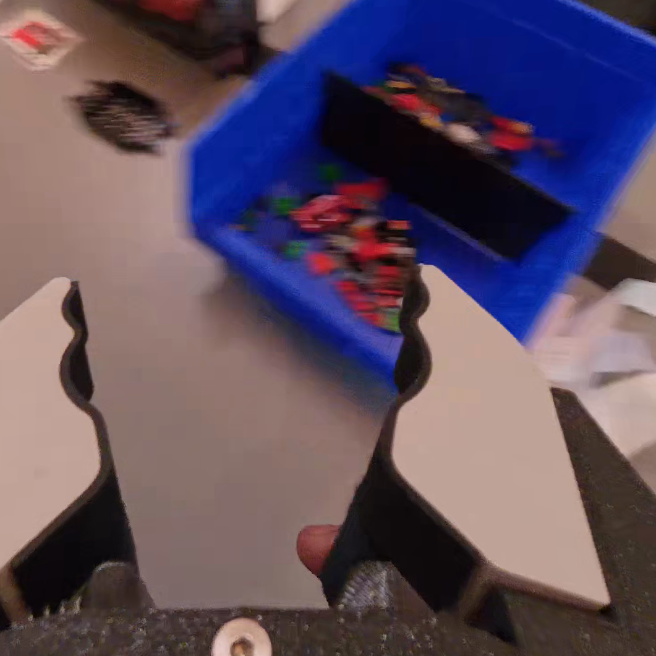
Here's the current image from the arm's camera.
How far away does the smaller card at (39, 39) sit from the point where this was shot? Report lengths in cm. 42.1 cm
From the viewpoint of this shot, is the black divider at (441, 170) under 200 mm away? Nope
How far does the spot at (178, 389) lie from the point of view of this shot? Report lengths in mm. 339 mm
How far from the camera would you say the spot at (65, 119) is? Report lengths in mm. 397 mm
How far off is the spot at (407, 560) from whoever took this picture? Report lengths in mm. 75 mm
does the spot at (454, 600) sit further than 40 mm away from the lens Yep
